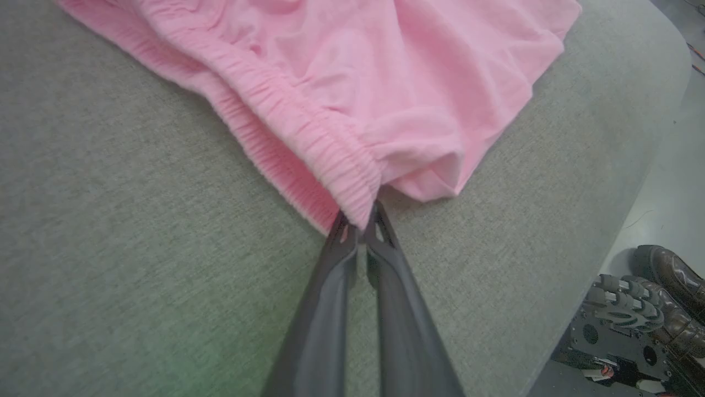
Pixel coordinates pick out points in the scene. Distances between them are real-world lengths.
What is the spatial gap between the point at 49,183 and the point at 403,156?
0.444 feet

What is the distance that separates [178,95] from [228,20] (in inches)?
1.64

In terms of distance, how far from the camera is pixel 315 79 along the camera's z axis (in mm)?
127

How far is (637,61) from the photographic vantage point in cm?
25.0

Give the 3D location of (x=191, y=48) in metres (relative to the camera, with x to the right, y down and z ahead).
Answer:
(-0.067, -0.059, 0.112)

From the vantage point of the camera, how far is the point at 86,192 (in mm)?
99

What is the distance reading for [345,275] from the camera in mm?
73

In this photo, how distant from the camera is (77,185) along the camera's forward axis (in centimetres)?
9.9

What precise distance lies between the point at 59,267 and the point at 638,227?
1105 millimetres

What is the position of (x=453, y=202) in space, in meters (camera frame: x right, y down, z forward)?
(0.053, 0.007, 0.137)

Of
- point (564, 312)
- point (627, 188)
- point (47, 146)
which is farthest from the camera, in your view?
point (627, 188)

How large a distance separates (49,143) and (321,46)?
0.405 ft

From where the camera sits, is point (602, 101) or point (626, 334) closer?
point (602, 101)

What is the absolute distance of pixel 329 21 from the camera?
14.0 centimetres

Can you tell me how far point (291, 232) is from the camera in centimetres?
11.1

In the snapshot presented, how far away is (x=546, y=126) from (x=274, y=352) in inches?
8.01

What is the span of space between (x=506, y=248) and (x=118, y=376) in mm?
166

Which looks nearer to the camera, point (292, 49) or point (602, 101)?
point (292, 49)

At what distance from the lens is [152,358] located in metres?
0.086

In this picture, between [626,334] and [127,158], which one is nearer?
[127,158]

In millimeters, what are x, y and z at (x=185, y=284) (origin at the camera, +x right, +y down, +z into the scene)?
(-59, 34, 96)

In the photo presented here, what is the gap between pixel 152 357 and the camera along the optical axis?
8.6 cm

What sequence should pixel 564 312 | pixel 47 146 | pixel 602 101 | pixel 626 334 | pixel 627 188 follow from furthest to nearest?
pixel 626 334 > pixel 602 101 > pixel 627 188 > pixel 564 312 > pixel 47 146
